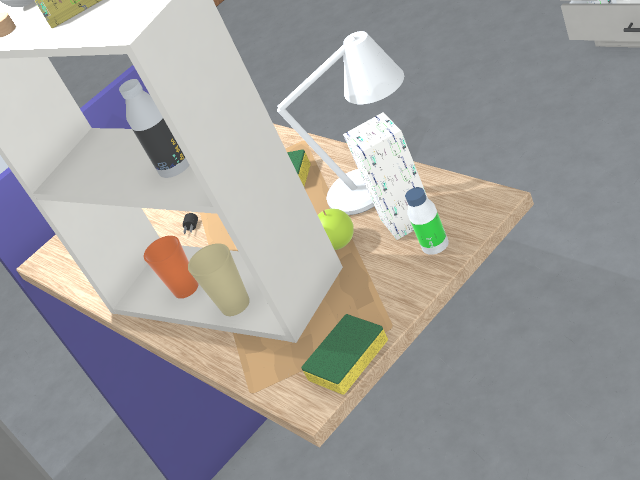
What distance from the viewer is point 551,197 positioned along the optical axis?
2.879 metres

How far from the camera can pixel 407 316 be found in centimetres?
157.8

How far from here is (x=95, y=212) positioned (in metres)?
1.782

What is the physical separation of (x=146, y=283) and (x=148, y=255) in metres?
0.109

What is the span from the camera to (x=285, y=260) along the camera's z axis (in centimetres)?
158.4

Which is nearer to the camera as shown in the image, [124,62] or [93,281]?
[93,281]

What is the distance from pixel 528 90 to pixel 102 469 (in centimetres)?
168.8

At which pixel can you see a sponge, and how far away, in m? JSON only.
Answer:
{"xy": [344, 353], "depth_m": 1.524}

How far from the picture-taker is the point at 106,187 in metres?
1.602

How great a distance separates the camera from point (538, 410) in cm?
237.4

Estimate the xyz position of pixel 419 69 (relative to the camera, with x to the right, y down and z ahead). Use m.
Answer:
(0.337, -0.577, 3.594)

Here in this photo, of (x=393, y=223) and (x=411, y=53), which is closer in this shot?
(x=393, y=223)

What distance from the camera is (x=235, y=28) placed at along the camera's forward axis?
170.39 inches

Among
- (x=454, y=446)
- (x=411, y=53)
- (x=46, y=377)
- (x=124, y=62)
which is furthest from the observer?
(x=124, y=62)

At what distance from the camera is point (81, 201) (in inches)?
63.67

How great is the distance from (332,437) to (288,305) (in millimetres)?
1011

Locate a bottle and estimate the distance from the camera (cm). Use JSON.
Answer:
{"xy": [426, 222], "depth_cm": 161.6}

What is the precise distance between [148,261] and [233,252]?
0.534 ft

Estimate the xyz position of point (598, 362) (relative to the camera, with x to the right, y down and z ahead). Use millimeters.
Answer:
(632, 278, 2412)
